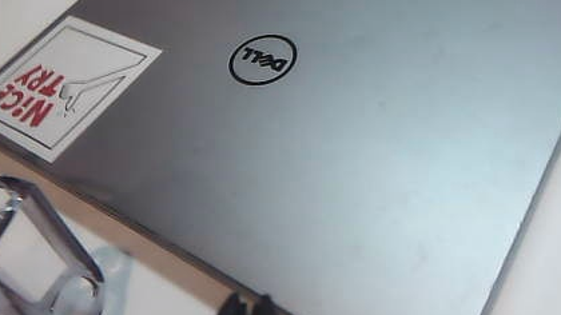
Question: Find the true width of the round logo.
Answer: around 4 cm

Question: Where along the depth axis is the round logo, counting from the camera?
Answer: around 35 cm

